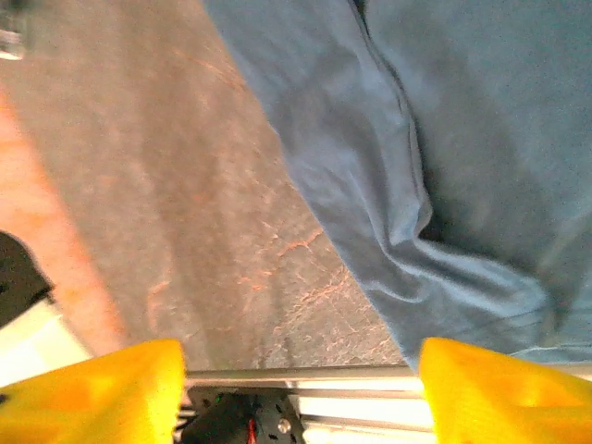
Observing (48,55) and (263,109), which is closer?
(263,109)

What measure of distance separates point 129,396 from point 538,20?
8.02 inches

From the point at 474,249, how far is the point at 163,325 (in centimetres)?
42.1

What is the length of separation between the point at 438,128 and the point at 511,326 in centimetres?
12.2

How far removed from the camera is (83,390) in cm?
7.1

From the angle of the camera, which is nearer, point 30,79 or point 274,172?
point 274,172

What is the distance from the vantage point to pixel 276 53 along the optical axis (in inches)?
9.56

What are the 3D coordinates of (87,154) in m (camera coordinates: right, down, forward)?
(-0.273, -0.082, 0.462)

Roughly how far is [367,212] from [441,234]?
4.9cm

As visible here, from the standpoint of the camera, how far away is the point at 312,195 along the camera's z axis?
0.264 m

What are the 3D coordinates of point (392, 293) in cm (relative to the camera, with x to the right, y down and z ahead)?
(6.4, 5.2, 25.0)

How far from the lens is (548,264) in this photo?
18.6 centimetres

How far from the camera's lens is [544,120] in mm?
168

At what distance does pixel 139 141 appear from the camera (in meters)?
0.379

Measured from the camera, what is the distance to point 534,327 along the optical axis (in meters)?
0.200

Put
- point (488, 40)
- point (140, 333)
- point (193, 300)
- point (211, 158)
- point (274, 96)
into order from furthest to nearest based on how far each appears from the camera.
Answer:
point (140, 333) > point (193, 300) > point (211, 158) > point (274, 96) > point (488, 40)

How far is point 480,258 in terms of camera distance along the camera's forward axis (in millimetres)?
204

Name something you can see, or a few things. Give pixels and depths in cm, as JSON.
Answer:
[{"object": "metal rail", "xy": [305, 372], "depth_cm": 33.5}]
